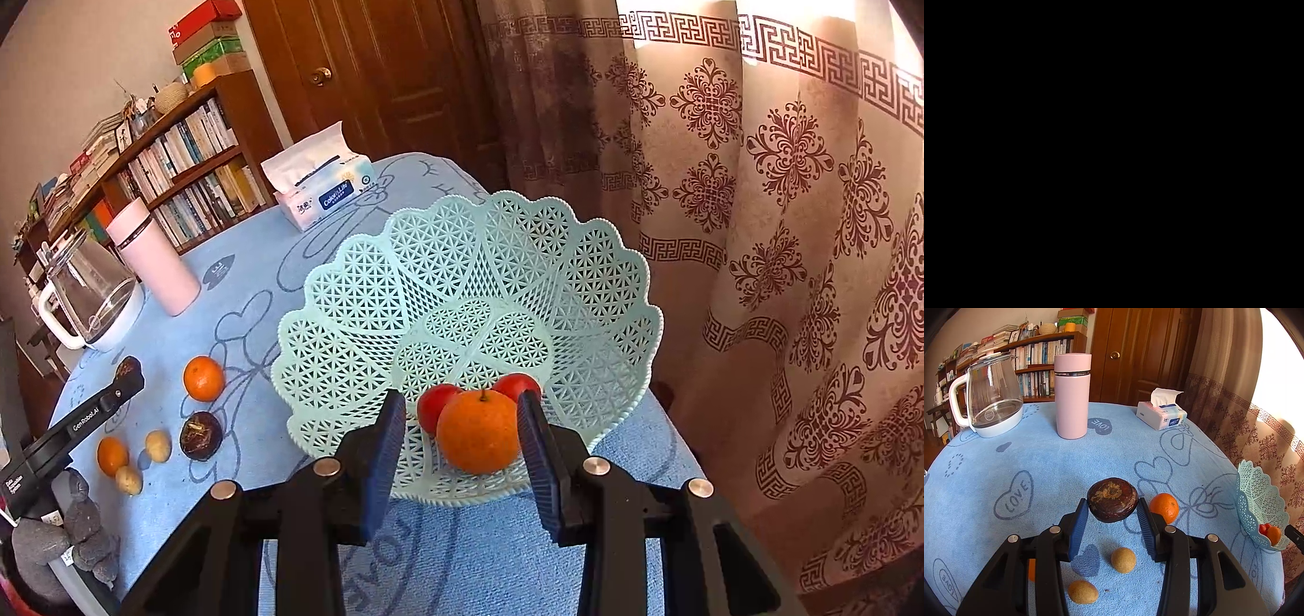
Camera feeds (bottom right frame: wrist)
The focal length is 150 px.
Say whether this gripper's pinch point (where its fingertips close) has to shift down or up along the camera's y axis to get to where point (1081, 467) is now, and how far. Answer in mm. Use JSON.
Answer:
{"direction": "up", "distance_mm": 31}

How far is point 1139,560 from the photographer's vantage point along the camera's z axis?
13.1cm

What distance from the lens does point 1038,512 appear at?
0.155m

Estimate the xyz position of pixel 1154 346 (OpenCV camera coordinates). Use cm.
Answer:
(33.5, -93.3, 84.1)

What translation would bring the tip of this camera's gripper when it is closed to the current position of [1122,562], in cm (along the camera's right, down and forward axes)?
(1.0, 5.6, -1.8)

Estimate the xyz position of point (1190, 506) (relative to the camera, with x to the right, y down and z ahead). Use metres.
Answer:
(0.117, 0.064, 0.192)

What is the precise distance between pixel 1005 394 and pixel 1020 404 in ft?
0.186

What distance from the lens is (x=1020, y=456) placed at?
214 millimetres

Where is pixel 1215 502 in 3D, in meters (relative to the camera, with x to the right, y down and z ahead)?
(0.177, 0.067, 0.201)

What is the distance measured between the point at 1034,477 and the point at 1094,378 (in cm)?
113.9

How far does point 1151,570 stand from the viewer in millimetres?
122

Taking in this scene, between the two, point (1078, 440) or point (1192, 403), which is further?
point (1192, 403)

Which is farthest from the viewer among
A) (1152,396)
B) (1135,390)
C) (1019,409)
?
(1135,390)

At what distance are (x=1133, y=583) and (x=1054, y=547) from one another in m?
0.105

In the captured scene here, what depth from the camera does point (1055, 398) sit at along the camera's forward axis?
226mm

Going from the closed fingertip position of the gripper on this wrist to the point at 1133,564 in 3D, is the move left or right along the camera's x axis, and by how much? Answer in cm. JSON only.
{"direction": "right", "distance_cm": 2.1}

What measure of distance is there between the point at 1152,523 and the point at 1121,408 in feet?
1.274

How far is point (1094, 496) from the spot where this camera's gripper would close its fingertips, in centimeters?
2.4

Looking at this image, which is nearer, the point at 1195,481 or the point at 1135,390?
the point at 1195,481

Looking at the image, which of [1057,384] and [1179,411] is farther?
[1179,411]

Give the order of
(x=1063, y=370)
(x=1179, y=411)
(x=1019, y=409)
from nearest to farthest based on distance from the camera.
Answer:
(x=1063, y=370) → (x=1019, y=409) → (x=1179, y=411)

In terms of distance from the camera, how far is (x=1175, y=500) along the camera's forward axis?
0.534ft

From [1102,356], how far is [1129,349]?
0.220m

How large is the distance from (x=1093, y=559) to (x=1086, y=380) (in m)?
0.256

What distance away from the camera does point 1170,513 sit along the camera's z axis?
0.149 metres

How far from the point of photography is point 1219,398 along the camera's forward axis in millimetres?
658

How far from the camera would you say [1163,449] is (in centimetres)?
28.5
